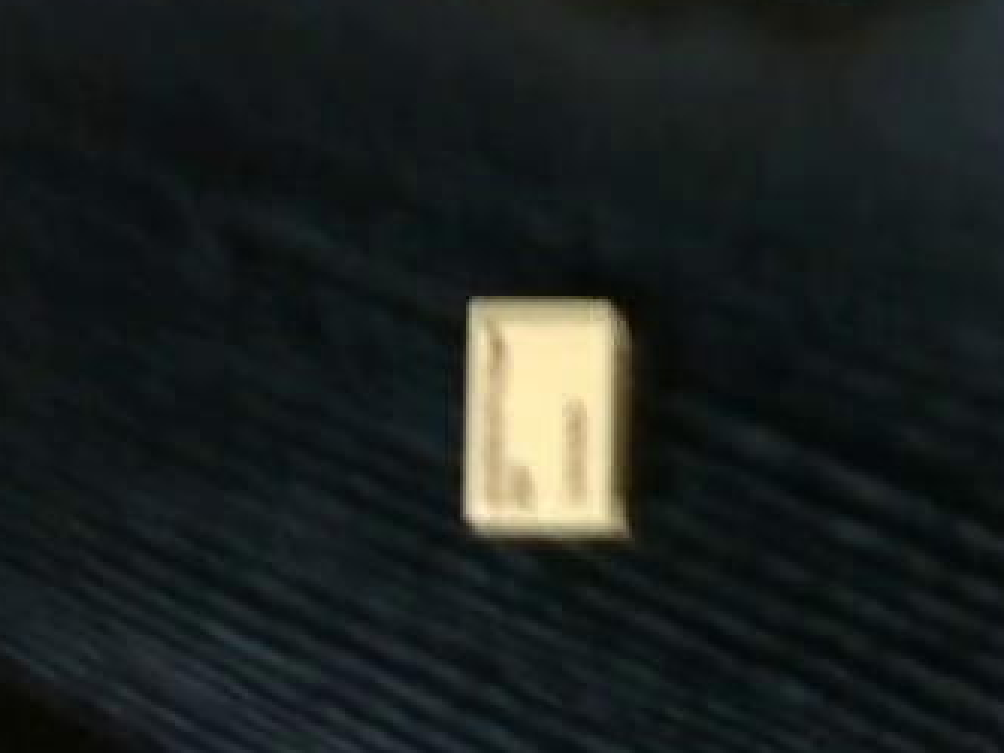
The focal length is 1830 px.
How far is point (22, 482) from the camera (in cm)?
31.1
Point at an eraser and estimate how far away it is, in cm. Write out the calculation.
Location: (545, 418)
Edge pixels: (545, 300), (545, 539)
Apparent span = 539 − 300 = 239 px
Physical span ≈ 3.7 cm
Distance from the camera = focal length × physical span / apparent span = 1830 × 3.7 / 239 = 28.3 cm
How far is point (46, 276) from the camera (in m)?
0.31
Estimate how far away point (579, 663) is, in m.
0.28
